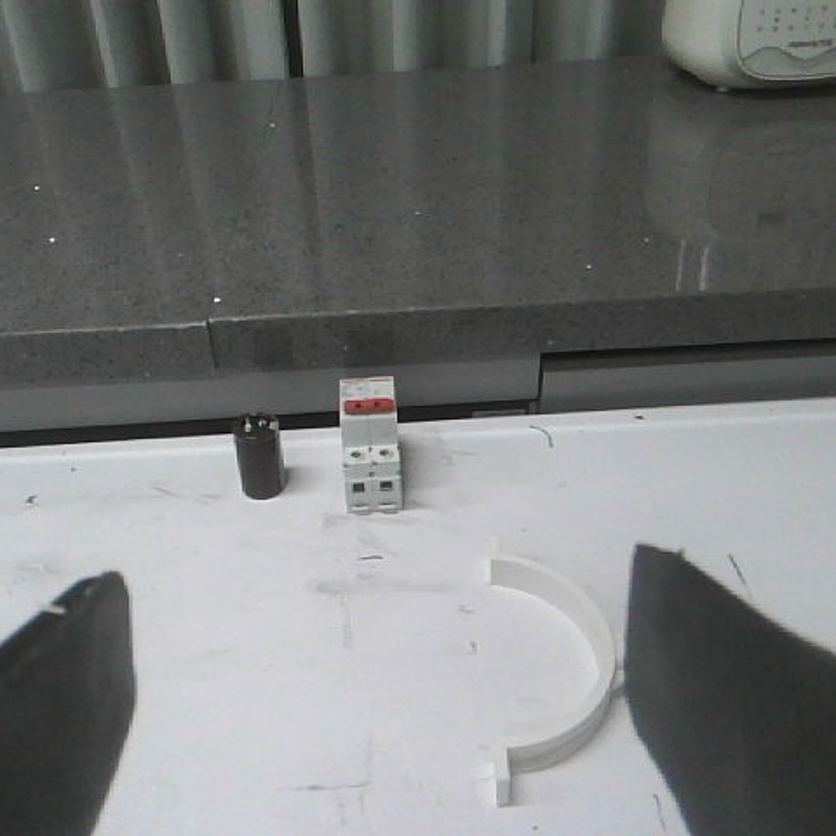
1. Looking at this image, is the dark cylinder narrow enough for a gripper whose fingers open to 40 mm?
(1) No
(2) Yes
(2)
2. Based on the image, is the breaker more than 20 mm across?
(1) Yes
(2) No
(1)
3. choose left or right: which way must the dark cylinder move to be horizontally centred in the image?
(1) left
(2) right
(2)
